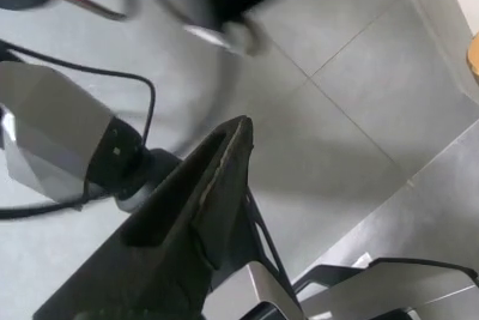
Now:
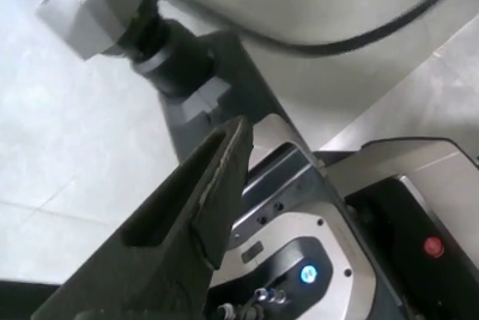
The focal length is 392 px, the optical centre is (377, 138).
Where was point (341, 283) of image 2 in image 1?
out of view
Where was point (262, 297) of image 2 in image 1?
out of view
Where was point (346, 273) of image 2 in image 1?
out of view
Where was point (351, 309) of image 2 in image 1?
out of view
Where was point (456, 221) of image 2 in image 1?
out of view
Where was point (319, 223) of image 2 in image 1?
out of view
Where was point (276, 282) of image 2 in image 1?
out of view
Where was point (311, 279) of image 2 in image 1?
out of view
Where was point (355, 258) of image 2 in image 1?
out of view
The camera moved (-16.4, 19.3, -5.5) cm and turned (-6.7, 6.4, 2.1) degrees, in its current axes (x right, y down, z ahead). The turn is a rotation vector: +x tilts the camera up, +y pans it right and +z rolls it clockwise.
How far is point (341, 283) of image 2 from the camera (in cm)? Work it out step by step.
Same point in image 1: out of view, so can't triangulate
Depth by eye ≈ 40.2 cm
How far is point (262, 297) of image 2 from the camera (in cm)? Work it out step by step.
Same point in image 1: out of view, so can't triangulate
Depth by eye ≈ 41.0 cm
